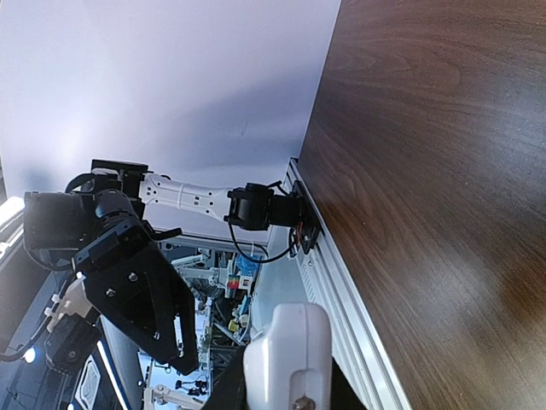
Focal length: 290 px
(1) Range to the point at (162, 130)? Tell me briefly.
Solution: 676 mm from the camera.
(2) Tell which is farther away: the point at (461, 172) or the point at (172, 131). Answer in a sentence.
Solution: It would be the point at (172, 131).
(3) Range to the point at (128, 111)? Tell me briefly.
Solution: Looks like 641 mm.
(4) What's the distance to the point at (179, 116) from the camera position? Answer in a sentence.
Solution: I'd say 663 mm.
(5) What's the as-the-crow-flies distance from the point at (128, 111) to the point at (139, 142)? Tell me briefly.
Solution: Estimated: 87 mm.
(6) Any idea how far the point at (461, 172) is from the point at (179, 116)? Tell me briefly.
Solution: roughly 630 mm
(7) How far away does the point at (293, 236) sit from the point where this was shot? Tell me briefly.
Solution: Somewhere near 647 mm.
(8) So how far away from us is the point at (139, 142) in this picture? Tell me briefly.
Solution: Maybe 683 mm.
